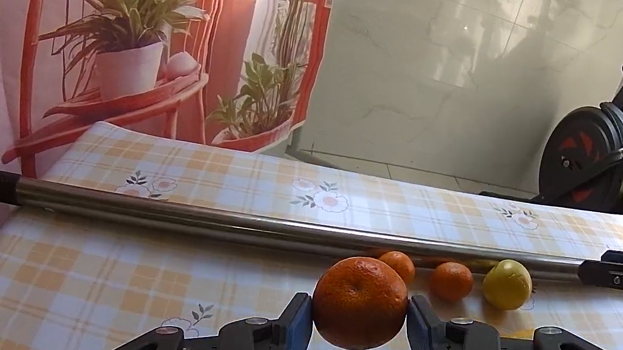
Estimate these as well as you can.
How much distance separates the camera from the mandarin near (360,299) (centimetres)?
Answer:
12.6 centimetres.
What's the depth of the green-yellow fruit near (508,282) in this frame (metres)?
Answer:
0.347 metres.
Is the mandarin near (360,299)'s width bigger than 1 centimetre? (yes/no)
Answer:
Yes.
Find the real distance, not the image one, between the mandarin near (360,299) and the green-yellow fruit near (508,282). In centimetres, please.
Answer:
26.2 centimetres.
